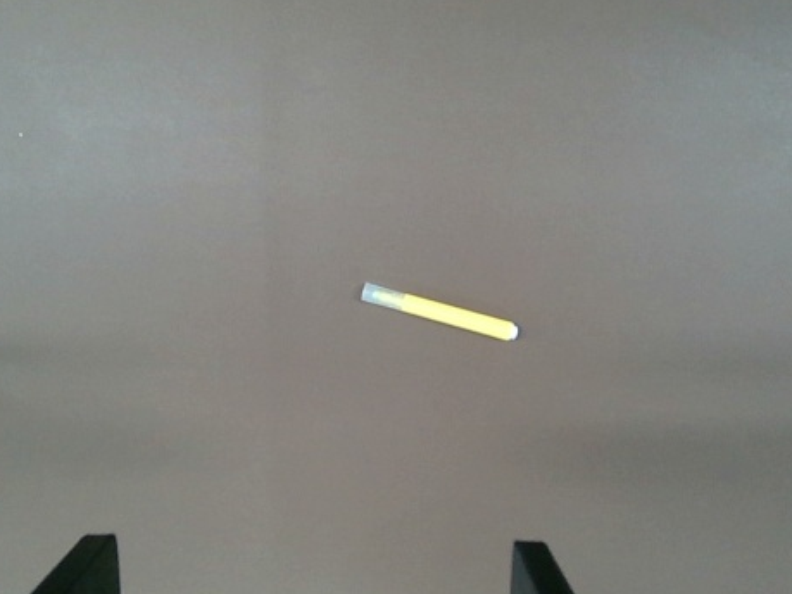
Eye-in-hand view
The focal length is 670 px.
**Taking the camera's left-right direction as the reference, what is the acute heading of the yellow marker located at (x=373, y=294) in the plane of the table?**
15 degrees

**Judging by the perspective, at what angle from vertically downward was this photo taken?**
9 degrees

